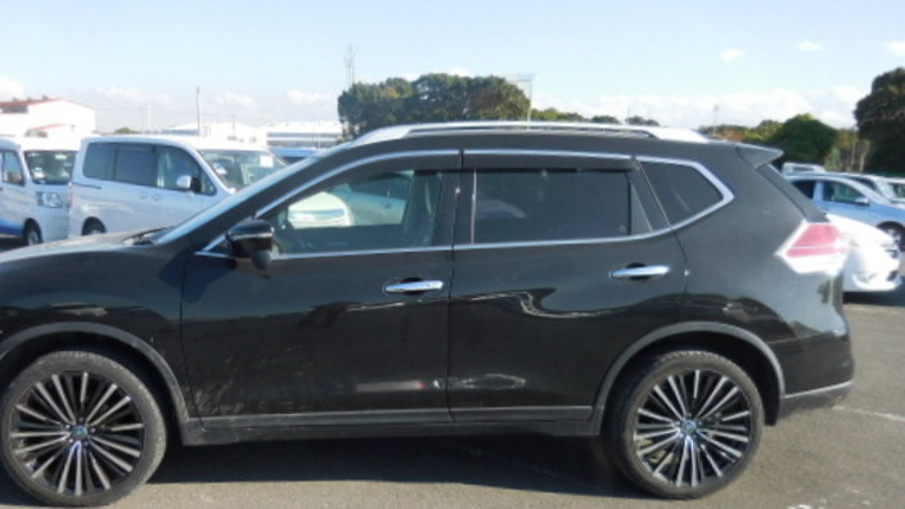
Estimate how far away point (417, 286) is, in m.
3.132
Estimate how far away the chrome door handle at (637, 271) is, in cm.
326.1
